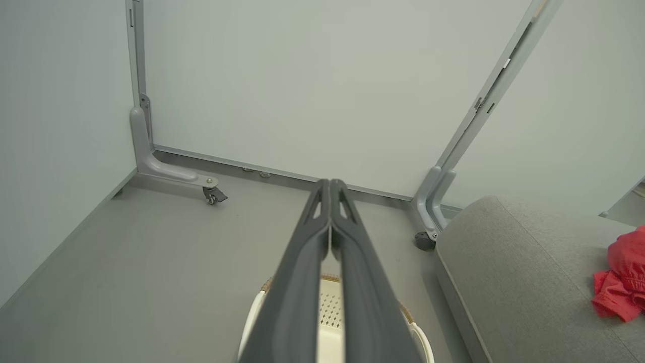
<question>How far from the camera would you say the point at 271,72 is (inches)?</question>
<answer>That's 26.7 in.</answer>
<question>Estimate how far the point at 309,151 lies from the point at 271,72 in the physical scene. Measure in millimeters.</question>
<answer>approx 268 mm</answer>
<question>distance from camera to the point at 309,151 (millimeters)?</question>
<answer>It's roughly 822 mm from the lens.</answer>
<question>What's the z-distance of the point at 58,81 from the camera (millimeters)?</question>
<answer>About 364 mm.</answer>
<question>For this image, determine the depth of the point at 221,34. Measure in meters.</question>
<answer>Somewhere near 0.616 m.</answer>
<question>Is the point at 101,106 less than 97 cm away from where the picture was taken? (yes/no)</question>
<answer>yes</answer>
